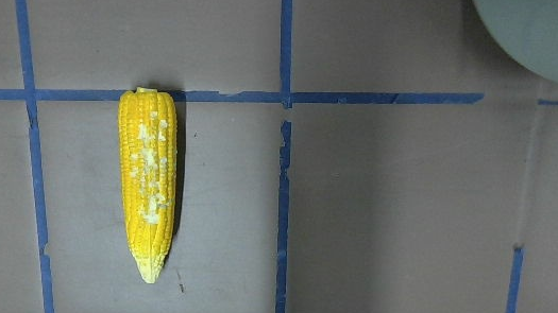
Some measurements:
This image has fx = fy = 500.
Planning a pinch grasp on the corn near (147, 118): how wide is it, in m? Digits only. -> 0.047
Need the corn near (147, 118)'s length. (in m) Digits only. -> 0.185
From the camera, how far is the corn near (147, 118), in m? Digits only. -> 0.422
